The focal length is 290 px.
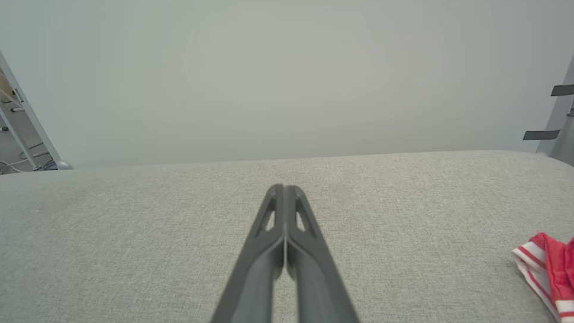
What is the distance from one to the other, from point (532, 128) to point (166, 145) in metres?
0.80

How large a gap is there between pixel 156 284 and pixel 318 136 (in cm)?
46.6

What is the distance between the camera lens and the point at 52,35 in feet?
1.95

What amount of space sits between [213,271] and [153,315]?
0.06 meters

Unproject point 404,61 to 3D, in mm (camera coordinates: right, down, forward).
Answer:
(216, -185, 544)

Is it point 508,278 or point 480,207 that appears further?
point 480,207

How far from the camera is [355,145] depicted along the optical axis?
647 millimetres

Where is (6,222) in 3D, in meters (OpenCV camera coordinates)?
(-0.370, 0.080, 0.355)

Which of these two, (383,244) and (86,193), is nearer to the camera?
(383,244)

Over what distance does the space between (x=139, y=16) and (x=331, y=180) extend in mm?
495

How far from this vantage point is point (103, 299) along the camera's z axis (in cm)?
24.2

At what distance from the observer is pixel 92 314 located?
0.757ft

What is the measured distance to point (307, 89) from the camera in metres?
0.59

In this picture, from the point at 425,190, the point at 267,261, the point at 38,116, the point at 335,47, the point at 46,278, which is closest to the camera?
the point at 267,261

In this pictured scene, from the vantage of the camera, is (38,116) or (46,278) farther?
(38,116)

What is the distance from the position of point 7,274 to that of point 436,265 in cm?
41.6

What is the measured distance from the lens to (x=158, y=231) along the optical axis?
0.31 m

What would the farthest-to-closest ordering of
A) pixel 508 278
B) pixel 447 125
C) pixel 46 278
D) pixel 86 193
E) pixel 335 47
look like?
pixel 447 125 → pixel 335 47 → pixel 86 193 → pixel 46 278 → pixel 508 278

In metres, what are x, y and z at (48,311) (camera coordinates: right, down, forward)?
(-0.208, 0.131, 0.235)

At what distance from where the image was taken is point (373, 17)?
0.51 m

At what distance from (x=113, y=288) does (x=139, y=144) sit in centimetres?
54.0

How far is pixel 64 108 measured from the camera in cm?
69.2

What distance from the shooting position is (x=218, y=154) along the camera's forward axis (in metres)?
0.70
